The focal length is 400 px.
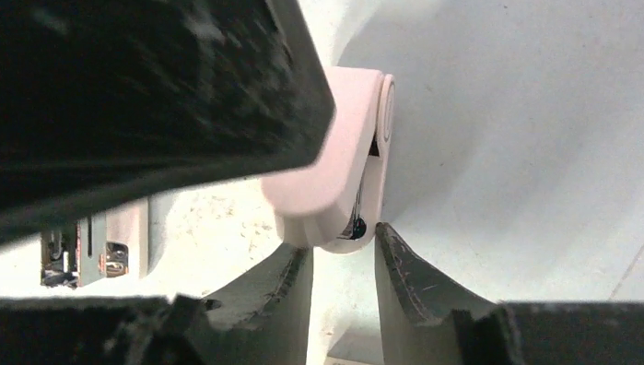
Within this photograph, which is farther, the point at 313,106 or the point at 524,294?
the point at 524,294

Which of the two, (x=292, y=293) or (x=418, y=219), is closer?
(x=292, y=293)

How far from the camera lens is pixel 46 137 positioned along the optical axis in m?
0.037

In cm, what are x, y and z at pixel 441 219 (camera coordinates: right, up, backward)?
(4.6, -1.4, -15.0)

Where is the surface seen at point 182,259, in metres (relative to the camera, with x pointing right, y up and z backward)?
(-0.057, -0.032, -0.167)

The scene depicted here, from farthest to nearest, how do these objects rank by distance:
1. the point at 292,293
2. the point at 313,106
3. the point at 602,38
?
the point at 602,38
the point at 292,293
the point at 313,106

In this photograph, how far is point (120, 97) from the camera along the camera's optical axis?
4.0 centimetres

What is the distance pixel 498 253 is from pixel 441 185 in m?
0.034

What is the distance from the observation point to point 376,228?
0.139 metres

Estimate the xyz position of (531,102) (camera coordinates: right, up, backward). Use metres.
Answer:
(0.078, 0.030, -0.143)

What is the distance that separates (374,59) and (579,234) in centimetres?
10.2

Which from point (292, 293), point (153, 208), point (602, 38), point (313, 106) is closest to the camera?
point (313, 106)

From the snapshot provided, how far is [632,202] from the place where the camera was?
0.455 ft

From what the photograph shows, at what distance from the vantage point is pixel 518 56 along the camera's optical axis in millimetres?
142

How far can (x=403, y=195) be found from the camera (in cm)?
15.2

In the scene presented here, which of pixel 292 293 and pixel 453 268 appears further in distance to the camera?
pixel 453 268

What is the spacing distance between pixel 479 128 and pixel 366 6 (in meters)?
0.063

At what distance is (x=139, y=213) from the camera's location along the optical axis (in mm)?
162

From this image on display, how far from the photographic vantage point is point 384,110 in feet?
0.405

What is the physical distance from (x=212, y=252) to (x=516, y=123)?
12.9 cm

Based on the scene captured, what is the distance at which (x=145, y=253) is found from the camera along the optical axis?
168 mm

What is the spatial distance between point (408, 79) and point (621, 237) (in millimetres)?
99

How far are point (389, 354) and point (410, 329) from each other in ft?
0.131
